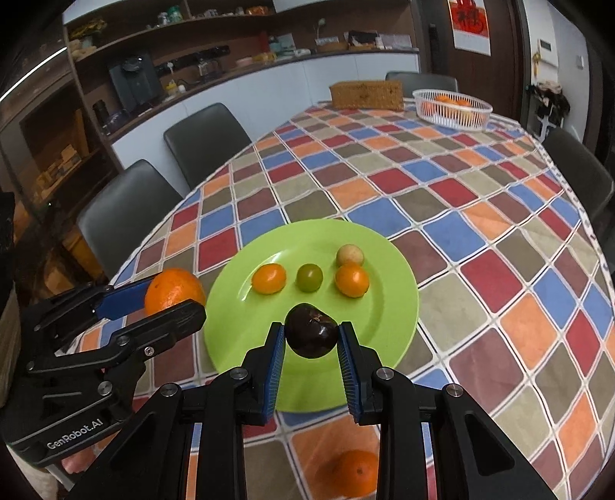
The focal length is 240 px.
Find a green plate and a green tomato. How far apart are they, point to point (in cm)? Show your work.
Green plate: at (240, 315), depth ≈ 24.4 cm
Green tomato: at (308, 275), depth ≈ 23.8 cm
Gap in the image plane ≈ 8.6 cm
Depth gap = 24.4 - 23.8 = 0.6 cm
Total distance = √(gap in the image plane² + depth gap²) = √(8.6² + 0.6²) = 8.6 cm
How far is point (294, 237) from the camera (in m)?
0.291
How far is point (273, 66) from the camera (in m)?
1.153
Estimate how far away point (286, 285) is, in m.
0.261
